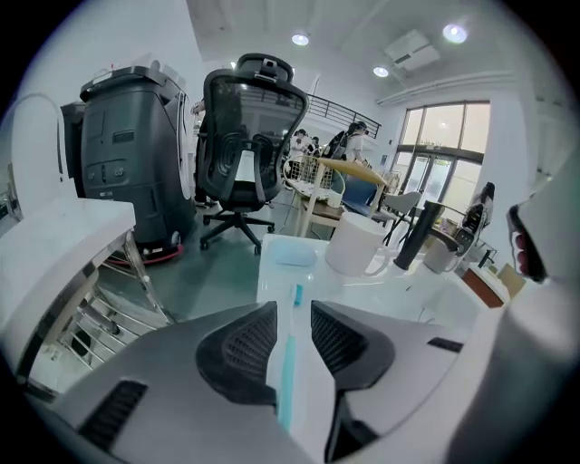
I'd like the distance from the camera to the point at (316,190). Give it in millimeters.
646mm
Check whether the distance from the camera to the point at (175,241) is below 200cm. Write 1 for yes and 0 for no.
1
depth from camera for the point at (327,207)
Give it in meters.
0.852m
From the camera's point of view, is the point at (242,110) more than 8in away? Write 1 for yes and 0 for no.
1
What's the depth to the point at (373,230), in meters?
0.197m
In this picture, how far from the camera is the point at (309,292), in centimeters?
18.7cm
